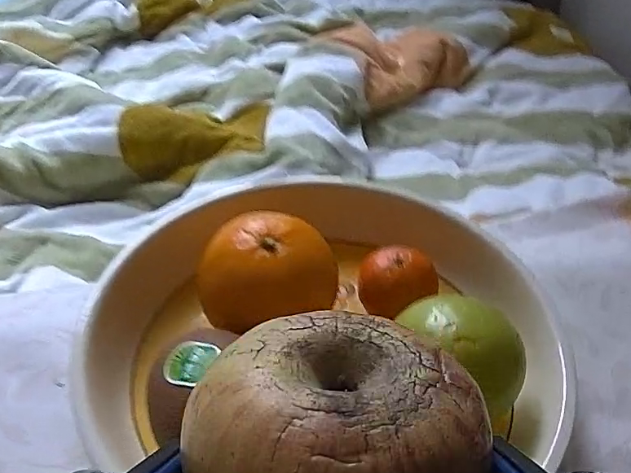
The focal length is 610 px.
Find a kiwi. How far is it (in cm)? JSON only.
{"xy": [165, 398], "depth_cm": 19.9}
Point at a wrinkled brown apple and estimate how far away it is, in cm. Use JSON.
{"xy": [333, 435], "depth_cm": 10.7}
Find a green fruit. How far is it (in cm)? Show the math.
Pixel: (469, 328)
Opposite edges: (430, 296), (519, 391)
Apparent span = sqrt((519 - 430)^2 + (391 - 296)^2) = 130 px
Real span: about 4.9 cm
Depth = focal length * real span / apparent span = 610 * 4.9 / 130 = 23.0 cm
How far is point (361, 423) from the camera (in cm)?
10.9
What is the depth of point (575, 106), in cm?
77.7
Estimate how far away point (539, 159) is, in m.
0.69
